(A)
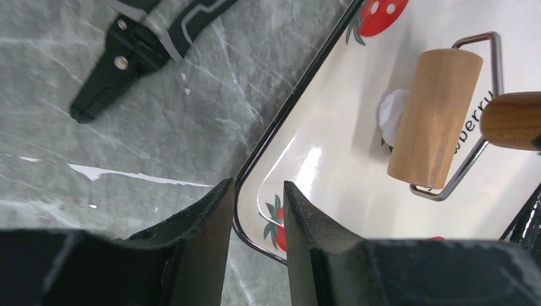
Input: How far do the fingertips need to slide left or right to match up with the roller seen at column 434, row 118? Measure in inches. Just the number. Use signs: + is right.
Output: 4.8
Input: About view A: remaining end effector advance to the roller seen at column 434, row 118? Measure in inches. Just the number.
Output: 2.4
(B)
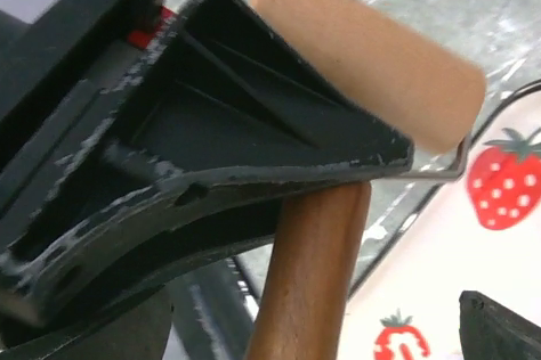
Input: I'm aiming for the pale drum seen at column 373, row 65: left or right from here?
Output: right
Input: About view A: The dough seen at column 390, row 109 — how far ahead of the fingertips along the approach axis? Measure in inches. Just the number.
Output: 3.9
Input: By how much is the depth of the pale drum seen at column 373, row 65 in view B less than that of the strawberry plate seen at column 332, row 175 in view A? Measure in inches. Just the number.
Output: 3.3
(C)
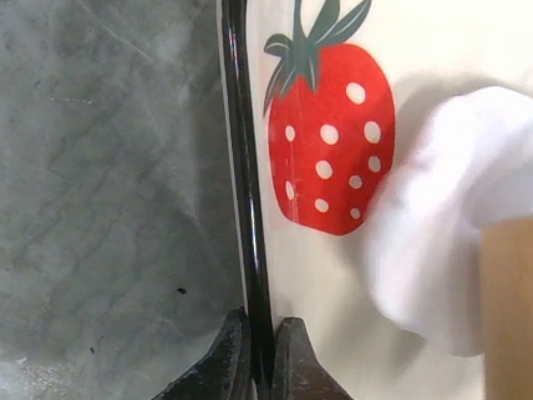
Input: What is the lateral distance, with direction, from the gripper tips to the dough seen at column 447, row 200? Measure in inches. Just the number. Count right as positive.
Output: 2.0
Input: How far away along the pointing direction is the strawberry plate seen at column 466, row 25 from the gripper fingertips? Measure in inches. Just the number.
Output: 2.7
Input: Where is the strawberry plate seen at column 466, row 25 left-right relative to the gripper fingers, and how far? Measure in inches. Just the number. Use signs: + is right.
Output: 2.1
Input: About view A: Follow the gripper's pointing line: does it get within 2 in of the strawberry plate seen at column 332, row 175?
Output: no
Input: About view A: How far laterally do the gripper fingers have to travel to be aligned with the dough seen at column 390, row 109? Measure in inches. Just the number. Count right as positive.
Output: 4.3
